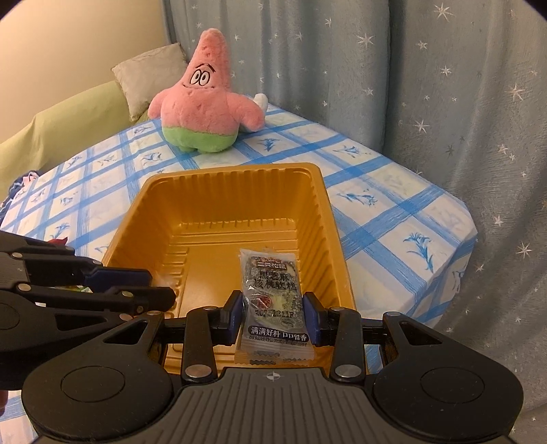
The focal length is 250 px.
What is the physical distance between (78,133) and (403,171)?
60.33 inches

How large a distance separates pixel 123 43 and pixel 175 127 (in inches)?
55.47

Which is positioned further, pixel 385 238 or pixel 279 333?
pixel 385 238

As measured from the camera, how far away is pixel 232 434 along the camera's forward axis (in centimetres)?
3.7

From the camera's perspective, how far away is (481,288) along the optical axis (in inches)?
16.73

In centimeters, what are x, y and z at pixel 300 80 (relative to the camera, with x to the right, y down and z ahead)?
(8.1, -45.4, 64.2)

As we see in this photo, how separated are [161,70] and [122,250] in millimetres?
1345

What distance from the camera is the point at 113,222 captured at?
0.343m

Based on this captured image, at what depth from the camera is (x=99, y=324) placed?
0.277 ft

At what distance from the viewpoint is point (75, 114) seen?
0.981 m

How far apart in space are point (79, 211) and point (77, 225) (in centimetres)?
4.1

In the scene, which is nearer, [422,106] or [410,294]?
[410,294]

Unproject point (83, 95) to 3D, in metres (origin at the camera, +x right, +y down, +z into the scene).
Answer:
(-1.092, -0.811, 0.998)

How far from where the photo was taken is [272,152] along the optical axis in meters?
0.459

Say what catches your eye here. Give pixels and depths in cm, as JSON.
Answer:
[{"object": "dark snack packet", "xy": [270, 283], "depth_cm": 14.3}]

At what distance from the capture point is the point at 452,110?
340 mm

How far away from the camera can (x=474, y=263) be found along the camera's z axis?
39.2cm

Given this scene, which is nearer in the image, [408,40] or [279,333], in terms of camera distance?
[279,333]
